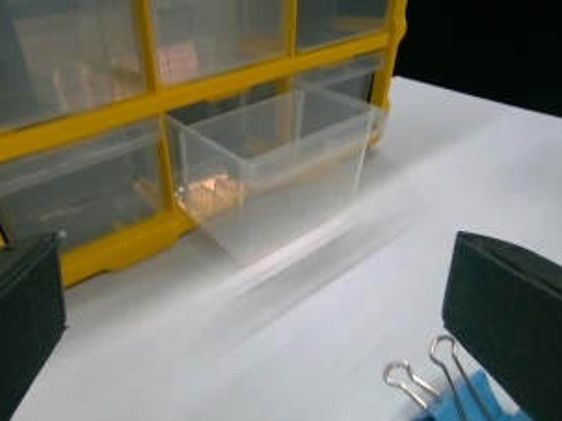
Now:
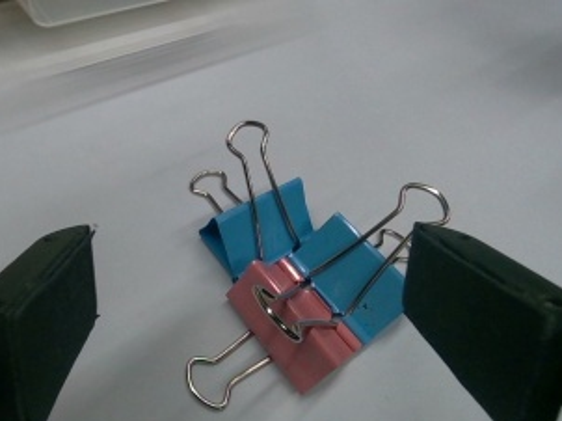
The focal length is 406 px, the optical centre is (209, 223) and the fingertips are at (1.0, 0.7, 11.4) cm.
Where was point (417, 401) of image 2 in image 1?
out of view
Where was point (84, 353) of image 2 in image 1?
out of view
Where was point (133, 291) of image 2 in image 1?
out of view
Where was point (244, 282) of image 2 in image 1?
out of view
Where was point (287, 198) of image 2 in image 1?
[477, 387]
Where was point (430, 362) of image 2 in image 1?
out of view
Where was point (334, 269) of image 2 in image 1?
out of view
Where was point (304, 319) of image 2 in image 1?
out of view
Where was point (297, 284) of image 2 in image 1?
out of view
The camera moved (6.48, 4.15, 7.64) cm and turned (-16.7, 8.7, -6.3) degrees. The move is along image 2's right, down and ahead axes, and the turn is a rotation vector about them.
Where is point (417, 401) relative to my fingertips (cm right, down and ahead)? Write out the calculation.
Match in image 1: out of view, so can't triangulate
Estimated depth ≈ 13.9 cm
Right of the camera = (x - centre x) · depth / focal length = (417 - 209) · 13.9 / 406 = 7.1 cm
Down from the camera = (y - centre y) · depth / focal length = (401 - 223) · 13.9 / 406 = 6.1 cm
From the fingertips = (right, down, depth) - fingertips = (7.1, 6.1, 13.9) - (1.0, 0.7, 11.4) = (6.1, 5.4, 2.5) cm
Would the fingertips close on that exact spot? no
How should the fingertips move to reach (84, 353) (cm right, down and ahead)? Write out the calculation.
Match in image 1: out of view, so can't triangulate
Estimated depth ≈ 13.3 cm
Right of the camera = (x - centre x) · depth / focal length = (84 - 209) · 13.3 / 406 = -4.1 cm
Down from the camera = (y - centre y) · depth / focal length = (353 - 223) · 13.3 / 406 = 4.3 cm
From the fingertips = (right, down, depth) - fingertips = (-4.1, 4.3, 13.3) - (1.0, 0.7, 11.4) = (-5.1, 3.6, 1.9) cm
Would the fingertips close on that exact spot? no
